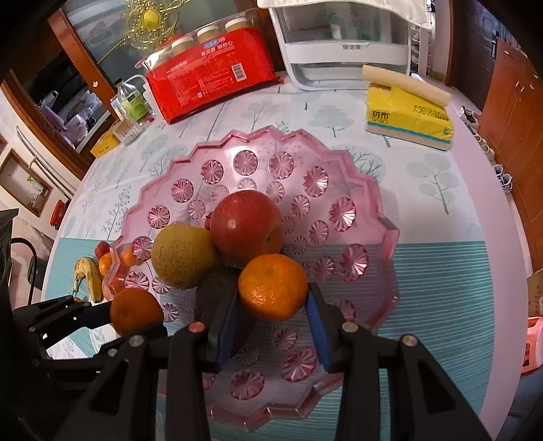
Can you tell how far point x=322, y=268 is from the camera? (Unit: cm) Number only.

17.0

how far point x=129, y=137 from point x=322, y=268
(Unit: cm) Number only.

63.9

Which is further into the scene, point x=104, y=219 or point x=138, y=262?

point x=104, y=219

